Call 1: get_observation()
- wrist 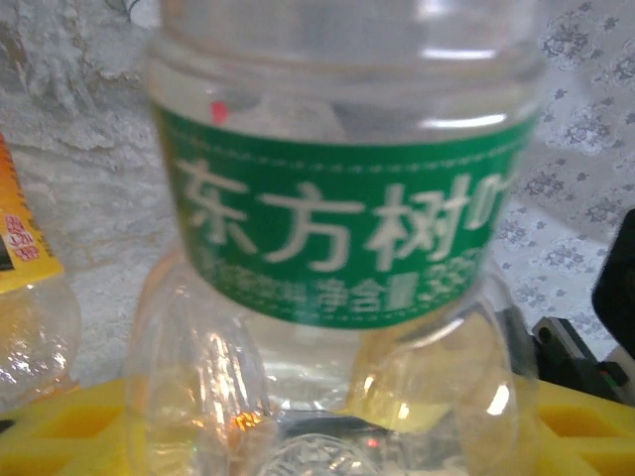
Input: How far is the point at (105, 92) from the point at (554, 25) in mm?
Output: roughly 514 mm
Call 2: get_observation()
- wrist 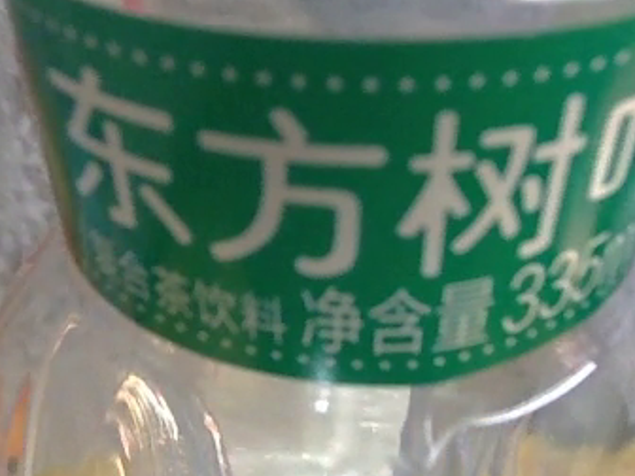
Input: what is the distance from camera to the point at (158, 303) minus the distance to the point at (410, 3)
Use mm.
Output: roughly -83 mm
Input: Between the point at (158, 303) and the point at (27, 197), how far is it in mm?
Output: roughly 352 mm
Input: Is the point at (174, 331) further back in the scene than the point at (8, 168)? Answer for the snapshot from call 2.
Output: no
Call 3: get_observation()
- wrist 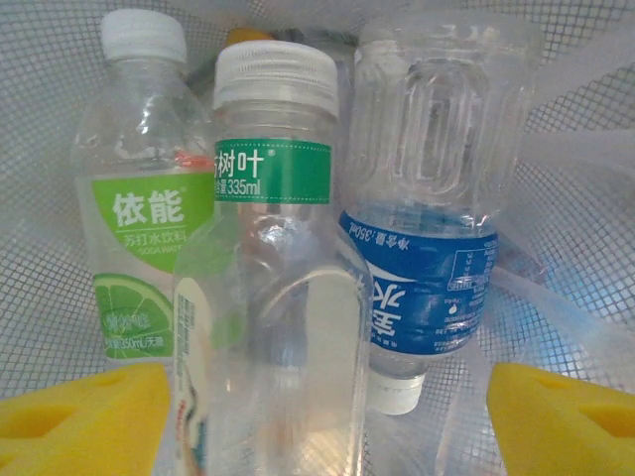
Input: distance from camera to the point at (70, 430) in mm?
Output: roughly 62 mm
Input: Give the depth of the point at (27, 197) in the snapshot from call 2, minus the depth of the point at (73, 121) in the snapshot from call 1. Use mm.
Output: 168 mm
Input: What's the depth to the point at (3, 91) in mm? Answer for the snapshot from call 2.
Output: roughly 474 mm
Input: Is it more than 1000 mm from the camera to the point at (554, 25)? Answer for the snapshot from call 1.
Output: no
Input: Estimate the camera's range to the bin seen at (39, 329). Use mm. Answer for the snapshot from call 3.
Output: roughly 281 mm
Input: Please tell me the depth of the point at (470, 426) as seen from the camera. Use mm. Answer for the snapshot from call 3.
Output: roughly 274 mm
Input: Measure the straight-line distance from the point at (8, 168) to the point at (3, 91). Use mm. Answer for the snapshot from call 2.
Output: roughly 55 mm
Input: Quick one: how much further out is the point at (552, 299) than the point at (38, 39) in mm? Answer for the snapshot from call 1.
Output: roughly 331 mm
